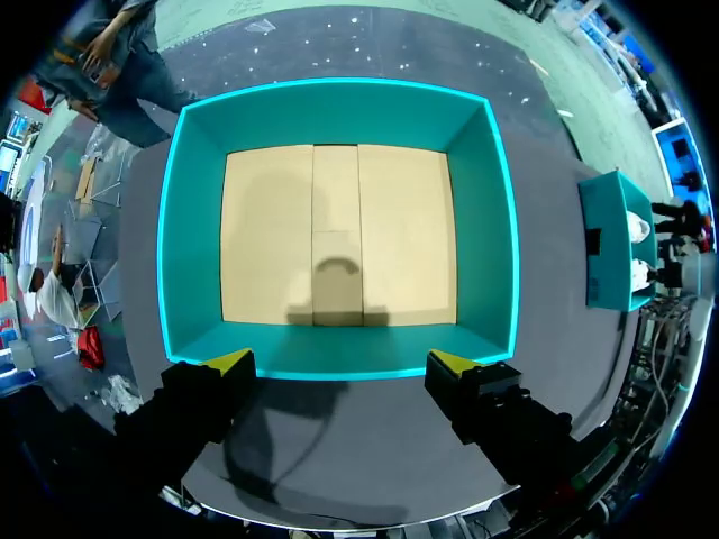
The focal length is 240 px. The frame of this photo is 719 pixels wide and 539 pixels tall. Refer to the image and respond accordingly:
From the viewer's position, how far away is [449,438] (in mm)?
341

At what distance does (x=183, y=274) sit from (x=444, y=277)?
346 mm

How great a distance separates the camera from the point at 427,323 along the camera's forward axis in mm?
328

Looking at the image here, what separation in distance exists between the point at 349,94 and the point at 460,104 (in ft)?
0.429

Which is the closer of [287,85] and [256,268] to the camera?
[287,85]

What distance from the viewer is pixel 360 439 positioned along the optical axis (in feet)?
1.098

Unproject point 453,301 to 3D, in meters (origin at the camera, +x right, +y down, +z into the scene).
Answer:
(0.152, 0.049, 0.331)

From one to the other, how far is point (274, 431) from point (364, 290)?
0.298 meters

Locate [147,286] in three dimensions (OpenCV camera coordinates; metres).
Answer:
(-0.375, 0.033, 0.318)

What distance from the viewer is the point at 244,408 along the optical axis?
12.91 inches

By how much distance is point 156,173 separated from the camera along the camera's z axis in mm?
314

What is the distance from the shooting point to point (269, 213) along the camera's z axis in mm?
320

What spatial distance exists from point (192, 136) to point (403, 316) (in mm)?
374

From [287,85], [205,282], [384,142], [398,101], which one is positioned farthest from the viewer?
[384,142]

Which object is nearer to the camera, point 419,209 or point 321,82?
point 321,82

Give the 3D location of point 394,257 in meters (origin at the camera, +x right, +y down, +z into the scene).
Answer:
(0.060, -0.015, 0.327)

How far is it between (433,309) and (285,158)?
310 millimetres

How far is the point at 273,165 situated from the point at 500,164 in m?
0.303

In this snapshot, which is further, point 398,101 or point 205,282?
point 205,282

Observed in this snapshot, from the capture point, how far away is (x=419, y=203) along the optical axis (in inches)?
12.89

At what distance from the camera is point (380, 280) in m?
0.326

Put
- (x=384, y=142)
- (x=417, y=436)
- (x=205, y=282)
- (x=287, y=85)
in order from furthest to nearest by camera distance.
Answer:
(x=417, y=436)
(x=384, y=142)
(x=205, y=282)
(x=287, y=85)

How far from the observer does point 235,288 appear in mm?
320
